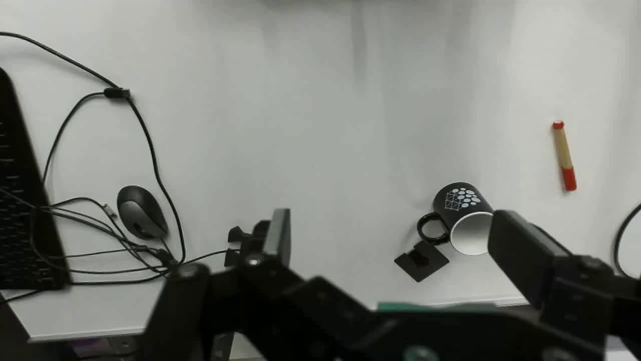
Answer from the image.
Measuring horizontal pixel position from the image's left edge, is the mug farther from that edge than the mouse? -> Yes.
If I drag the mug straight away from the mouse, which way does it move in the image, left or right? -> Right.
